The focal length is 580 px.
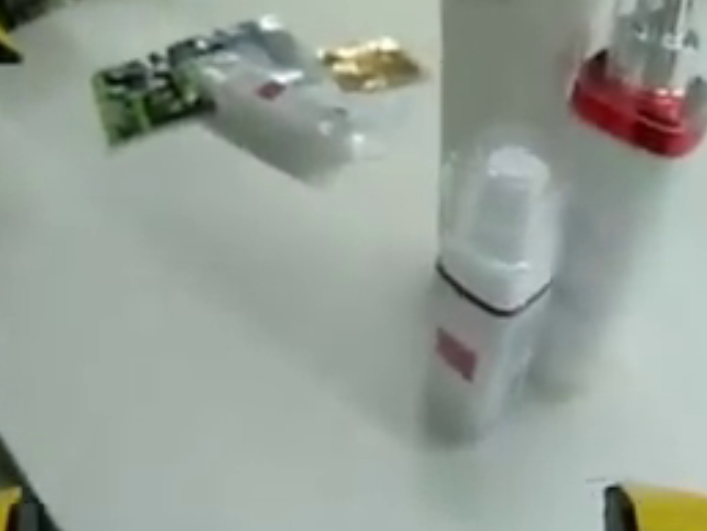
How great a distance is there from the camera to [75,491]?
0.202 meters

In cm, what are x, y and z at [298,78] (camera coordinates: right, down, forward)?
(-3.8, -13.1, 39.5)

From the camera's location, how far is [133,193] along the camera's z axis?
32.2 cm

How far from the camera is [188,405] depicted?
0.753 feet

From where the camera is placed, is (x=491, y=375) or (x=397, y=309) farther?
(x=397, y=309)

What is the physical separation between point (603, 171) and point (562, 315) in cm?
6.4

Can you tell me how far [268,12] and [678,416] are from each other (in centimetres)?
45.2

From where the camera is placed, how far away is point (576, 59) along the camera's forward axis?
0.157 meters

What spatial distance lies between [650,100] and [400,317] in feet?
0.492

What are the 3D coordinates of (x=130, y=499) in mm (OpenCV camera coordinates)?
(-84, 91, 201)

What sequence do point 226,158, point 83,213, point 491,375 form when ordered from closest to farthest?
point 491,375 → point 83,213 → point 226,158

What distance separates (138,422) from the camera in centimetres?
22.4

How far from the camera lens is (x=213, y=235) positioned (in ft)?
0.972

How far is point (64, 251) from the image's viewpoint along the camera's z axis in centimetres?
29.3

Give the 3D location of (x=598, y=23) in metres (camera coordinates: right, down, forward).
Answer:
(0.073, -0.070, 0.150)

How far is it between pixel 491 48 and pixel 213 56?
308 millimetres

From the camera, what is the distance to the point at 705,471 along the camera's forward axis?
7.67 inches

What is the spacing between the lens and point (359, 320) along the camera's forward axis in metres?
0.256

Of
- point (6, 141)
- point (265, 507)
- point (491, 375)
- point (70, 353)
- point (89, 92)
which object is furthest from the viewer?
point (89, 92)

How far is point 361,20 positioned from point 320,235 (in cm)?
25.7

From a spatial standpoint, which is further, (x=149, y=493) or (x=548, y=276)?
(x=149, y=493)

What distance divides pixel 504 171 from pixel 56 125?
0.363 m

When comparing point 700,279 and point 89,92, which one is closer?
point 700,279
